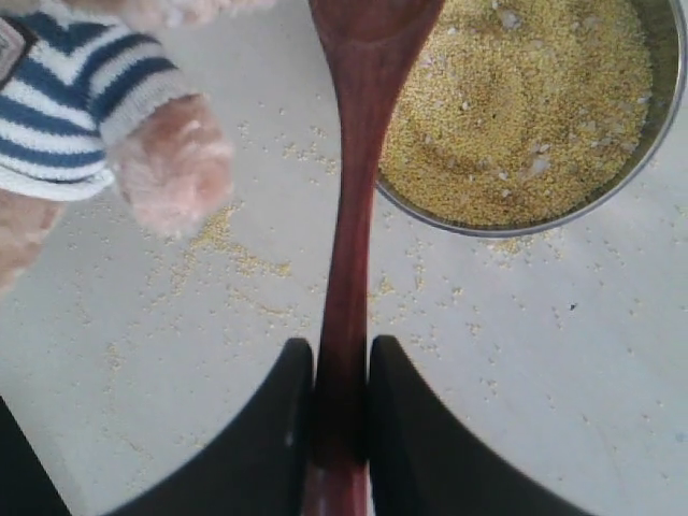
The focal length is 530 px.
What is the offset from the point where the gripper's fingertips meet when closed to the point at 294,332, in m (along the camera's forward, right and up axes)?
(0.201, -0.028, -0.027)

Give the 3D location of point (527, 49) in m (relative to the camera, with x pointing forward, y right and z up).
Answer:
(0.240, 0.083, 0.084)

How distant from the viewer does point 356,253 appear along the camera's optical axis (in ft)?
0.358

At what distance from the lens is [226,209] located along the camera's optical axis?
0.337 meters

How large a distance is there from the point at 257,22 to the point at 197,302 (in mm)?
180

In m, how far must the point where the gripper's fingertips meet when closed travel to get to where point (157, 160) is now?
0.104

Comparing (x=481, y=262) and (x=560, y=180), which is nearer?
(x=560, y=180)

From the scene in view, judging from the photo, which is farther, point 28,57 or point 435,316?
point 435,316

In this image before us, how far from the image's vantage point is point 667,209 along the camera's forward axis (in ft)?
0.845

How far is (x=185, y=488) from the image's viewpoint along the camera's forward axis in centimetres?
6.4

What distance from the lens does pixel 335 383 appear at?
0.334 ft

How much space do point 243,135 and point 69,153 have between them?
147mm

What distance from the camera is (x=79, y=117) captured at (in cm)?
19.2

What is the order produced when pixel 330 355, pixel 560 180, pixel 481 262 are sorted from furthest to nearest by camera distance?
pixel 481 262 → pixel 560 180 → pixel 330 355

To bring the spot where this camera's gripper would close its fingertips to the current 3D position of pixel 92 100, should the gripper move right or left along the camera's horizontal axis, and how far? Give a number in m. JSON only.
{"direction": "left", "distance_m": 0.088}

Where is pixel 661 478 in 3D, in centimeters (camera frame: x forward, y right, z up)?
(25.8, 15.5, -11.8)

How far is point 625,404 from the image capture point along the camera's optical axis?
0.263m

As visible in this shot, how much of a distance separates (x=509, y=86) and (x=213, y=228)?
7.71 inches

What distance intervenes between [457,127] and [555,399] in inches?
5.81

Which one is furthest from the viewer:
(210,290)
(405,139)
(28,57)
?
(210,290)

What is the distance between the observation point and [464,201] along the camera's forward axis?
0.240 meters

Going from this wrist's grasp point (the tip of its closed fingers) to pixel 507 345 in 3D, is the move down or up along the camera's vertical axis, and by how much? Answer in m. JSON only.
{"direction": "down", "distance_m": 0.026}

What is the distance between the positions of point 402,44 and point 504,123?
0.136m

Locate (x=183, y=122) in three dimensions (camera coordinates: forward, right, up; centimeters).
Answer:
(17.9, -5.3, 3.9)

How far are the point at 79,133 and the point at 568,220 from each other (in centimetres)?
18.9

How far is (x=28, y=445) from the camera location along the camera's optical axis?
0.390 m

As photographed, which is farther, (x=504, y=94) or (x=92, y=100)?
(x=504, y=94)
